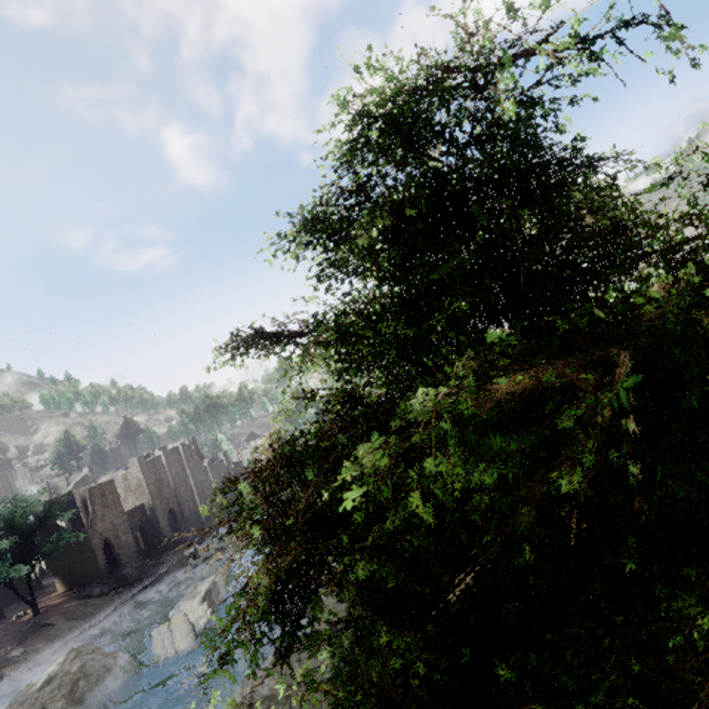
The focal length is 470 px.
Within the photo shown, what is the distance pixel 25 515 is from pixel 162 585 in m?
14.5

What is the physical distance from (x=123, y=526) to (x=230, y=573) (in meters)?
16.8

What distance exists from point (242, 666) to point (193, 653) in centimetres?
681

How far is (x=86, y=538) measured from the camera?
49.9 metres

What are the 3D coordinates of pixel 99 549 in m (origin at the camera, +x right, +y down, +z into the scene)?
(-27.54, 21.29, 50.51)

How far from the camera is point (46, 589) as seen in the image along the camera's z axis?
54340 millimetres

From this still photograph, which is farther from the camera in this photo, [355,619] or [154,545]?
[154,545]

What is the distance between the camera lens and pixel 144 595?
150ft

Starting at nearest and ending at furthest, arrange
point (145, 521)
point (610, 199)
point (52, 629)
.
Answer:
point (610, 199) < point (52, 629) < point (145, 521)

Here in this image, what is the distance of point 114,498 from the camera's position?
55010mm

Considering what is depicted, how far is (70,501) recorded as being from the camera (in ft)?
183

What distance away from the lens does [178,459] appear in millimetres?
68577

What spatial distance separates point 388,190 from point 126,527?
61.3 m

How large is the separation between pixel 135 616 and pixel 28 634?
834 centimetres

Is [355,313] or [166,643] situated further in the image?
[166,643]

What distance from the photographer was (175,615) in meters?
36.3

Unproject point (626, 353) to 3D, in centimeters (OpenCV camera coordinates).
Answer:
(110, 0, 189)

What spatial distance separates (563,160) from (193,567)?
57925 millimetres

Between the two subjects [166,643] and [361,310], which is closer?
[361,310]

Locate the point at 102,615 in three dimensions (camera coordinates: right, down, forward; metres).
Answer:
(-23.05, 23.97, 42.27)

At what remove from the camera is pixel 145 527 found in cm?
5947

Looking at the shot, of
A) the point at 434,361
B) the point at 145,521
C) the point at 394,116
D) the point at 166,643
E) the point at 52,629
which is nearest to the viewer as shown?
the point at 394,116

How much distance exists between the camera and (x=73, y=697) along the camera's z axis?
83.5 feet
